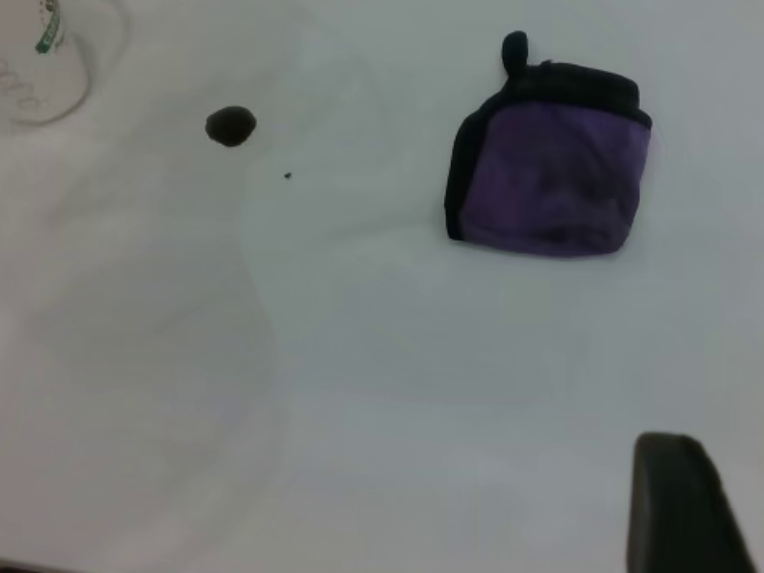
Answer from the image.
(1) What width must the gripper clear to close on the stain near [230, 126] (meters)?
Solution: roughly 0.030 meters
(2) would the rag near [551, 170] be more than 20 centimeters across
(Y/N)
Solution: N
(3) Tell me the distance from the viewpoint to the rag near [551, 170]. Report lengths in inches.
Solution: It's about 22.0 inches away.
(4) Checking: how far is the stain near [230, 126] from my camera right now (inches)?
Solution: 24.1 inches or so.
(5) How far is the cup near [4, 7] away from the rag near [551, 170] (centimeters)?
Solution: 31.5 centimeters
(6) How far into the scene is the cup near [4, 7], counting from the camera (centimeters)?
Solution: Its depth is about 54.2 centimeters.
